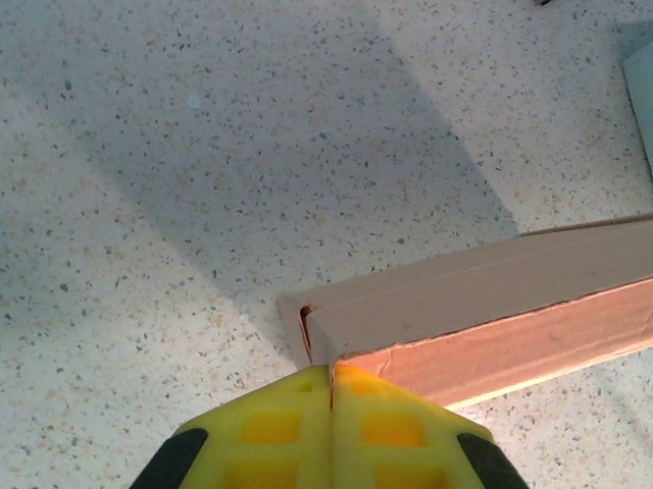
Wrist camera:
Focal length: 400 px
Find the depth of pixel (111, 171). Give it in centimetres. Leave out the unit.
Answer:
20.5
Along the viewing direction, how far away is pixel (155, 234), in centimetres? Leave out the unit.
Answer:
20.6
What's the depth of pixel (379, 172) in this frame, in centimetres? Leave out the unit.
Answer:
22.9
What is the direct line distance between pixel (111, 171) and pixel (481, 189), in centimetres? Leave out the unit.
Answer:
20.8
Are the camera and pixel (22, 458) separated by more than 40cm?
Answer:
No
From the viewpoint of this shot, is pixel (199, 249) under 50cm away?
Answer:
Yes
